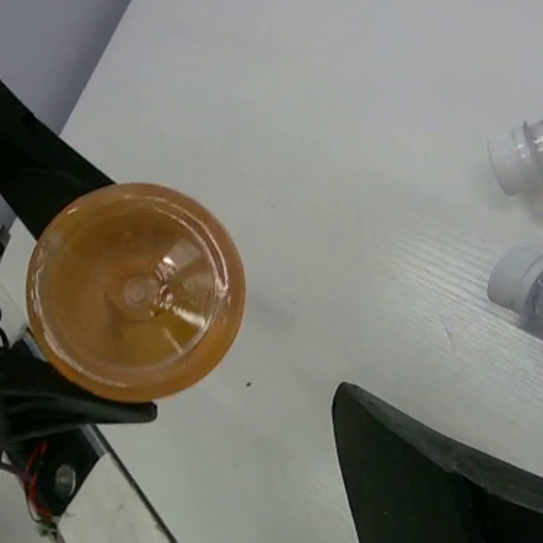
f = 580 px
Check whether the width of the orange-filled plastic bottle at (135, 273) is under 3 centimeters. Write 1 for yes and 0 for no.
0
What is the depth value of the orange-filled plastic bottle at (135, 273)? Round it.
About 0.17 meters from the camera.
